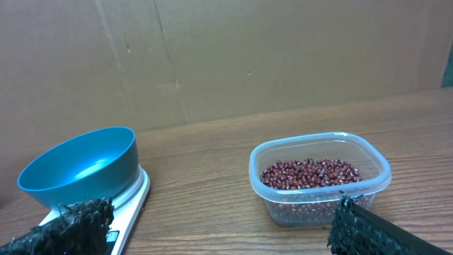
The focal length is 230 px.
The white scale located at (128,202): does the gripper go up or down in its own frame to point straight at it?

down

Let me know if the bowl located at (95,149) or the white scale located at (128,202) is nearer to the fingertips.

the white scale

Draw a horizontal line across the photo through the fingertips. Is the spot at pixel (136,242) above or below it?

below

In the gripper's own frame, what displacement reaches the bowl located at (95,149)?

left by 9.6 inches, down by 5.8 inches, forward by 11.7 inches

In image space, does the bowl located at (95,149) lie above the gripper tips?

yes

